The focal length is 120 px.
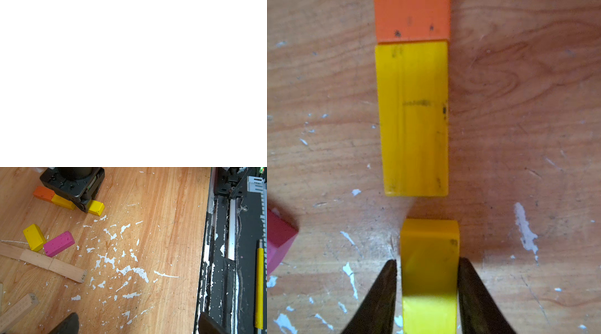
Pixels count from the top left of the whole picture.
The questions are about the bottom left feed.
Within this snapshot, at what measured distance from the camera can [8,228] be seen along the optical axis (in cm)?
31.7

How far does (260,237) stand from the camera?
24.5 cm

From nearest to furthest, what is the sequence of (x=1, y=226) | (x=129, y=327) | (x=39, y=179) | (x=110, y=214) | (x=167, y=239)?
(x=129, y=327)
(x=167, y=239)
(x=110, y=214)
(x=1, y=226)
(x=39, y=179)

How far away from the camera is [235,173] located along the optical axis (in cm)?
29.1

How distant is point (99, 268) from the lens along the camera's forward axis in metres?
0.26

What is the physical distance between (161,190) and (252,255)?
242mm

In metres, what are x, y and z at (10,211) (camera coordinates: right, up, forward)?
(-0.328, 0.098, 0.334)

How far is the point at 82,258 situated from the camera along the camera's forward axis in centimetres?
27.2

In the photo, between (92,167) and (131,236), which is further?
(131,236)

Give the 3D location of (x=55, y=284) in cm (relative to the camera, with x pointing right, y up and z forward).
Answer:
(-16.4, -6.8, 26.0)

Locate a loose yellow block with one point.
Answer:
[34,237]

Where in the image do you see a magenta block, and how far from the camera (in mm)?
[59, 243], 273 mm

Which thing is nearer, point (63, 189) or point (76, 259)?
point (63, 189)

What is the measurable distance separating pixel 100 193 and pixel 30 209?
0.620 ft

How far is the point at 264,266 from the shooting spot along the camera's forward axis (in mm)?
228

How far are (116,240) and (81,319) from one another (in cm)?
16.3

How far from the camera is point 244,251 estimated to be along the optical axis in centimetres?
24.0

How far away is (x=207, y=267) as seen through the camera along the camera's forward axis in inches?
9.52

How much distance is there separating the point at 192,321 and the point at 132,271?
0.464 feet
